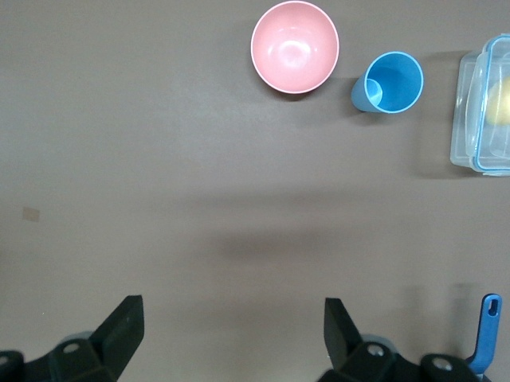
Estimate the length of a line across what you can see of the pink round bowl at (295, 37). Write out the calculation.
True size ≈ 13.5 cm
Opposite edges: (251, 47), (339, 47)
Size in the image = 339 − 251 = 88 px
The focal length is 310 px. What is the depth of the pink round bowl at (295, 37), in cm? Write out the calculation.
Depth = focal length × true size / size in the image = 310 × 13.5 / 88 = 47.6 cm
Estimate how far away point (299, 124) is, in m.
0.537
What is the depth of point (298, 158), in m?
0.546
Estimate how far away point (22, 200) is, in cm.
55.1
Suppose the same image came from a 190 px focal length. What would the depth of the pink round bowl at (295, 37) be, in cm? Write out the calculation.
Depth = focal length × true size / size in the image = 190 × 13.5 / 88 = 29.1 cm
